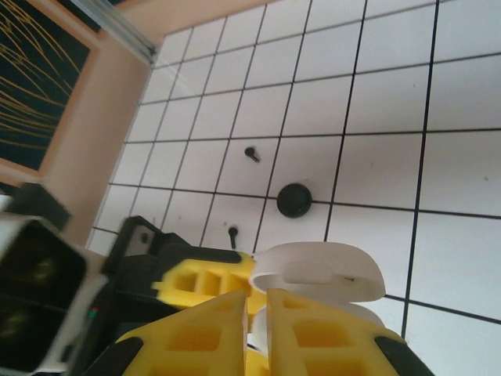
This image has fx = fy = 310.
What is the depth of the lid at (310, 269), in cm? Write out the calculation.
Real size ≈ 4.4 cm
Edge pixels: (255, 260), (383, 282)
Size in pixels = √((383 - 255)² + (282 - 260)²) = 130 px
Depth = focal length · real size / size in pixels = 310 · 4.4 / 130 = 10.5 cm
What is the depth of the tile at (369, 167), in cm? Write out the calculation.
Real size ≈ 9.3 cm
Edge pixels: (340, 165), (417, 171)
Size in pixels = √((417 - 340)² + (171 - 165)²) = 77 px
Depth = focal length · real size / size in pixels = 310 · 9.3 / 77 = 37.4 cm
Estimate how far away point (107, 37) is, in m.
0.75
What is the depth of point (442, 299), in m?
0.31
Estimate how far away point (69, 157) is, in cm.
68.4
